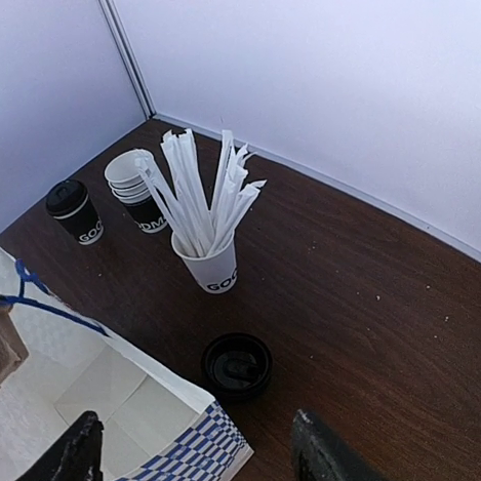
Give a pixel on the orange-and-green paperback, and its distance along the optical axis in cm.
I don't see the orange-and-green paperback anywhere in the frame.
Set the gripper width for the loose black lid: how wide is it? Tell me briefly.
My estimate is 8.8 centimeters.
